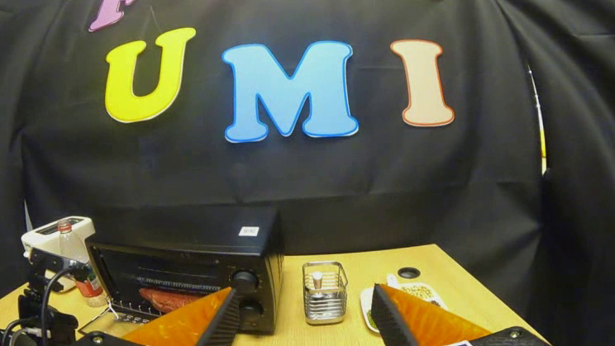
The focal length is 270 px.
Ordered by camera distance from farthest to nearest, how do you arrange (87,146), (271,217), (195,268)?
(87,146) → (271,217) → (195,268)

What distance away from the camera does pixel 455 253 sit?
2.229ft

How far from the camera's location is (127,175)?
2.108 feet

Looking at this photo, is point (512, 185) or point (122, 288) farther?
point (512, 185)

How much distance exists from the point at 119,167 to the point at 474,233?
1.089 meters

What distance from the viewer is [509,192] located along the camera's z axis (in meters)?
0.652

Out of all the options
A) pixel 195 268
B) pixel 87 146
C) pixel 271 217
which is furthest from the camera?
pixel 87 146

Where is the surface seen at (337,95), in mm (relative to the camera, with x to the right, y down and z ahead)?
(77, -224, 645)

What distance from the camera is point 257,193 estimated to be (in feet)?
2.178

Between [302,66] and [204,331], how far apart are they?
26.48 inches

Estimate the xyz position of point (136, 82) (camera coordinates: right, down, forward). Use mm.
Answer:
(-494, -305, 614)

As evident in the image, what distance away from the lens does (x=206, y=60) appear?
24.56 inches

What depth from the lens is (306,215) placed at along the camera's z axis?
0.671 metres

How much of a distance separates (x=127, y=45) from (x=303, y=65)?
572mm

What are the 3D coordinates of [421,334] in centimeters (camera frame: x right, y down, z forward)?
(4.7, 7.3, 8.1)

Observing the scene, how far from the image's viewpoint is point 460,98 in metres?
0.650

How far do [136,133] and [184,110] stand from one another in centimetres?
16.9

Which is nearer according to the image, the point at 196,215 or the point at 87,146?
the point at 196,215

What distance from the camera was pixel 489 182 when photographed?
0.658m

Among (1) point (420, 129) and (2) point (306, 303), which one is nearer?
(2) point (306, 303)

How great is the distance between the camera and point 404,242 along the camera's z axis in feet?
2.237

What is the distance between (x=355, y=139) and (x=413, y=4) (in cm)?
56.3

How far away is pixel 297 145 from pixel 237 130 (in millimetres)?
157
